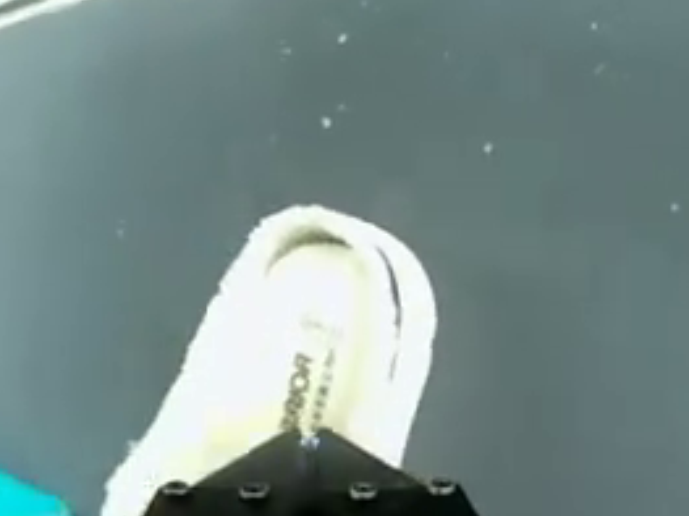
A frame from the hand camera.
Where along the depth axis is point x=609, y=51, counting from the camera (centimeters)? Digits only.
20.7
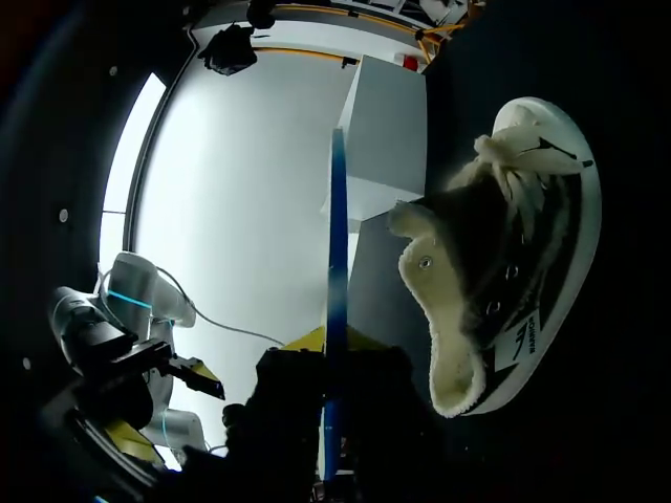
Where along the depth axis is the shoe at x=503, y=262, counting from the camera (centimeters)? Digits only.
7.6
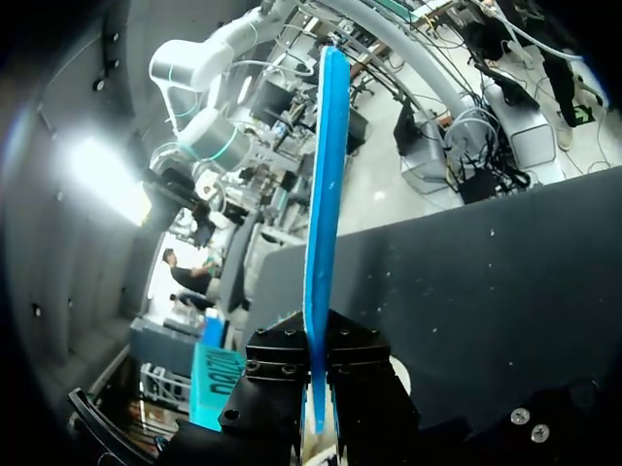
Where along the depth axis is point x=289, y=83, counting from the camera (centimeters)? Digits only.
399.6
